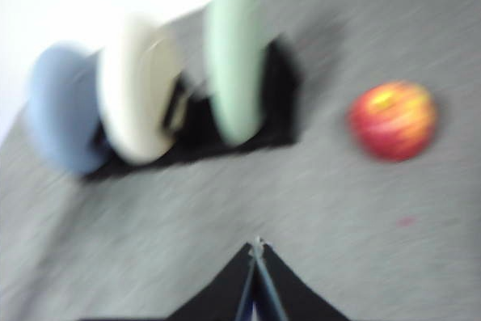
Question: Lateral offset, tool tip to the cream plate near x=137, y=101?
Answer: 14.5 centimeters to the left.

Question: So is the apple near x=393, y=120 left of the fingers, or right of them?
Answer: Right.

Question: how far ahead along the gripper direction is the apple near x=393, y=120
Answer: ~21.5 centimeters.

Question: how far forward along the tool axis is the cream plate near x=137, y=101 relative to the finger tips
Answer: ~32.1 centimeters.

